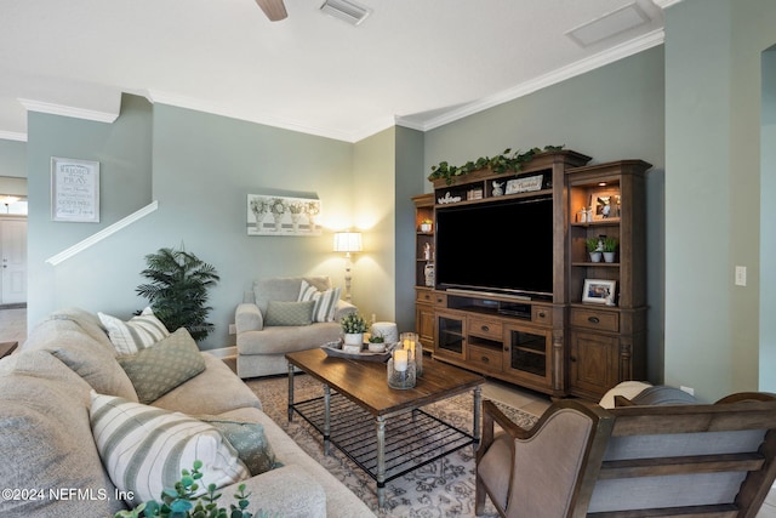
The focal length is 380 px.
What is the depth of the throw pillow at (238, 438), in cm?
113.0
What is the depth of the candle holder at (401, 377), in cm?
208.0
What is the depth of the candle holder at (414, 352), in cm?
224.8
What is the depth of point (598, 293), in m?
3.02
